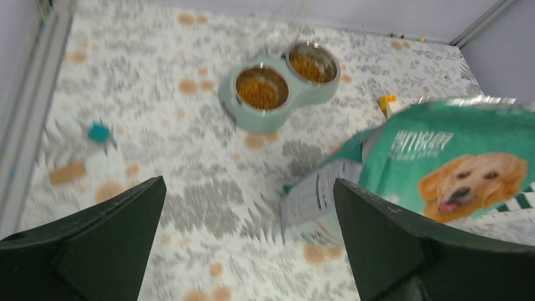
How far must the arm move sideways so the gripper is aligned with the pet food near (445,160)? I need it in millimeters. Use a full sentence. Centering the tool tip on the pet food near (445,160) calls for a sideways translation of 203 mm right.
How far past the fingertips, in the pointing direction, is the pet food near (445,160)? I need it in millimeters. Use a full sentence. In the pointing direction, the distance still to close between the jaws and the pet food near (445,160) is 96 mm.
